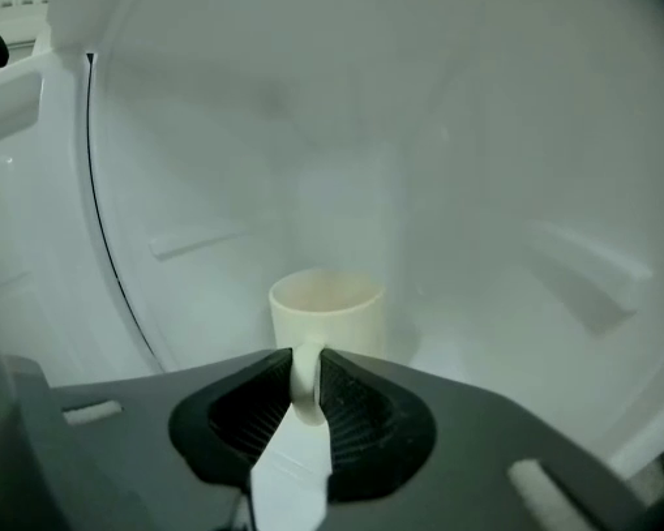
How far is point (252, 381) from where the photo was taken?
0.07m

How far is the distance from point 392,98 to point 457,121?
4.66 inches

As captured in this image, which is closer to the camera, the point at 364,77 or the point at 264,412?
the point at 264,412

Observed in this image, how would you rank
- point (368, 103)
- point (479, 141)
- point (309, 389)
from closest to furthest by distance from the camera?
point (309, 389) → point (479, 141) → point (368, 103)

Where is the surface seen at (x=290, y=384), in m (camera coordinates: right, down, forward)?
(-0.021, 0.064, 0.096)

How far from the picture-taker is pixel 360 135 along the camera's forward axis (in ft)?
1.03

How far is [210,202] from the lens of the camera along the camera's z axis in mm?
337

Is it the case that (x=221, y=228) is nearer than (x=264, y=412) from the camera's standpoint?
No

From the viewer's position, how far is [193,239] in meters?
0.34

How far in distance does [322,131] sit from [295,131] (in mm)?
58

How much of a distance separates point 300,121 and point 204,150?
0.21 meters

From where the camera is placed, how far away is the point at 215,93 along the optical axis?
0.33 metres

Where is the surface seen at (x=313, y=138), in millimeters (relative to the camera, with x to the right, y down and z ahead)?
(-32, -245, 338)

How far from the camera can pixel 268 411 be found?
7.9cm

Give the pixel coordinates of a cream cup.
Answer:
(325,311)

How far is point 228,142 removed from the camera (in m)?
0.33

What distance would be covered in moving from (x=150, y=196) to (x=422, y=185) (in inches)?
20.70

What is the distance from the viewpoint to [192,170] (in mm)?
315
